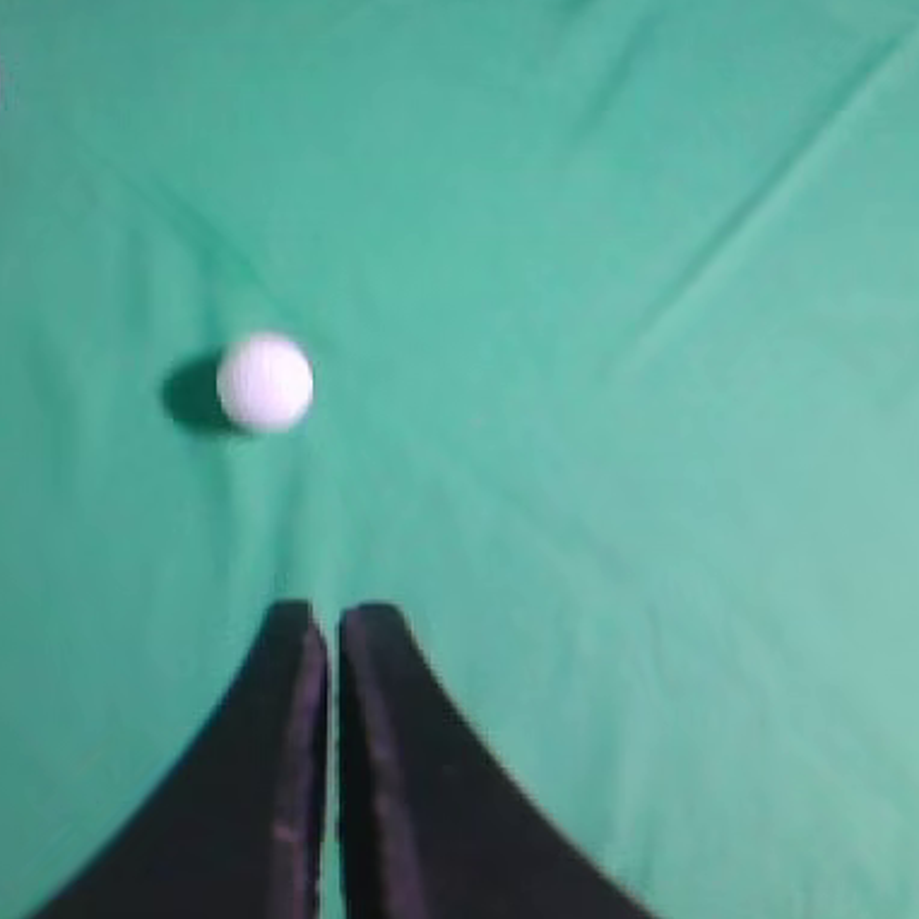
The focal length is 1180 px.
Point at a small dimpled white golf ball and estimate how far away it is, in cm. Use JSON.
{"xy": [265, 369], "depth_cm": 49.6}
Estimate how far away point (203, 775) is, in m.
0.083
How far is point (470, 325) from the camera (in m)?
0.545
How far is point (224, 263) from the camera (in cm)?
56.1
